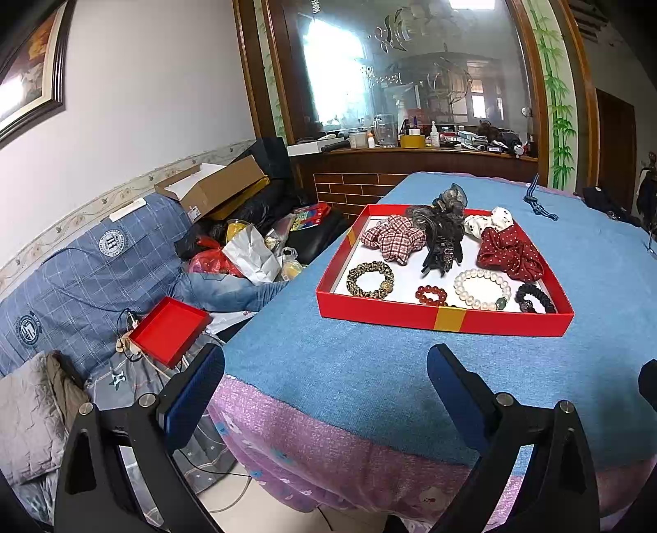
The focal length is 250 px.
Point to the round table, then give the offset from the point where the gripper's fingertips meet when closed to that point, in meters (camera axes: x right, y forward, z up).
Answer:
(370, 369), offset (0.036, 0.064, -0.043)

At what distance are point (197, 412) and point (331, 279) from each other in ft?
0.715

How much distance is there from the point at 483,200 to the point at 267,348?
0.573 meters

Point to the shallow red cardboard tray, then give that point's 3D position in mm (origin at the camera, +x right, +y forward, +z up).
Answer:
(444, 320), at (104, 204, -41)

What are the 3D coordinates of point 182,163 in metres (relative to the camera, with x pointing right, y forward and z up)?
(-0.852, 1.213, 0.658)

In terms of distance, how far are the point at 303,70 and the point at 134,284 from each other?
144.9 cm

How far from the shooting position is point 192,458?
1.541ft

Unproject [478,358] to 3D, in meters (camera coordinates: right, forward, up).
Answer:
(0.131, 0.179, -0.072)

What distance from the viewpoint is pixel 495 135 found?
73.7 cm

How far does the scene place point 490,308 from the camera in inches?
8.33

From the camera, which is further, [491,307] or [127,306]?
[127,306]

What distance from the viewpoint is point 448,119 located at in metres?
0.890

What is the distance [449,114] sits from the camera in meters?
0.876

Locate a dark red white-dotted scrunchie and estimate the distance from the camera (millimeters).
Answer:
(511, 254), 245 millimeters

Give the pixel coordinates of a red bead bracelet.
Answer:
(431, 294)

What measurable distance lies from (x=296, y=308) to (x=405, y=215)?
267 mm

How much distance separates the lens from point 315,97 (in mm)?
1209

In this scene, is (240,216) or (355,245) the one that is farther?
(240,216)

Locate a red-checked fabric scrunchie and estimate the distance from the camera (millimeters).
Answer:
[392,238], 301 millimeters

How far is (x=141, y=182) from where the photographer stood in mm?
1030

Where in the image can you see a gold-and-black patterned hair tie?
(370, 279)

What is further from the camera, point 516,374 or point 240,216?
point 240,216

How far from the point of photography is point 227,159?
4.789ft
